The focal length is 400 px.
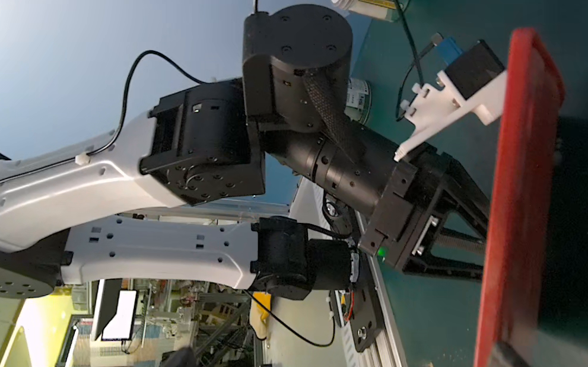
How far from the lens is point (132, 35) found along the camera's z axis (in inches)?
25.10

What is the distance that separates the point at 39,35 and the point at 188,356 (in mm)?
687

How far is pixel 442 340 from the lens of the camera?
0.366m

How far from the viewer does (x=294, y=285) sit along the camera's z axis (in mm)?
515

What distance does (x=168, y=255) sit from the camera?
46.3 cm

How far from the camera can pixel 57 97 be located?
0.701 m

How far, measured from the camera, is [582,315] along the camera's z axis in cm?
23.5

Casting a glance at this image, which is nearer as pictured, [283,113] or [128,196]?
[283,113]

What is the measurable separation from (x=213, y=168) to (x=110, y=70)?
485 mm

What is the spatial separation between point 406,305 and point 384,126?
0.693ft

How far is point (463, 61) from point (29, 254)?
1.344 feet

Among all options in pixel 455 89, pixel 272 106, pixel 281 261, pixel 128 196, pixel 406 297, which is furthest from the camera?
pixel 281 261

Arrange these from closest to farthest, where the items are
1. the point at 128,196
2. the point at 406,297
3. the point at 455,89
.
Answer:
1. the point at 455,89
2. the point at 128,196
3. the point at 406,297

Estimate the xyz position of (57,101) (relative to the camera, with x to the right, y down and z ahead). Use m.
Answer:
(-0.394, -0.132, 0.707)

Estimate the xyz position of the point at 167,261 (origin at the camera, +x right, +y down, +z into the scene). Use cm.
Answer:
(-13.6, 7.8, 46.3)

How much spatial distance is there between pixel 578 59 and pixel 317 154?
0.186 meters

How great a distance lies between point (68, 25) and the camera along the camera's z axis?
62.5 cm

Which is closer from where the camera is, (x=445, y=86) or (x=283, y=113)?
(x=445, y=86)

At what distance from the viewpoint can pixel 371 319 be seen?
492 mm

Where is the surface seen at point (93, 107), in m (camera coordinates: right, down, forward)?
(-0.338, -0.125, 0.711)

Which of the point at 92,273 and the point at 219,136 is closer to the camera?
the point at 219,136

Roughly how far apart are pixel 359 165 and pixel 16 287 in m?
0.357

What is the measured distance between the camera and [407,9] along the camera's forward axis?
476mm
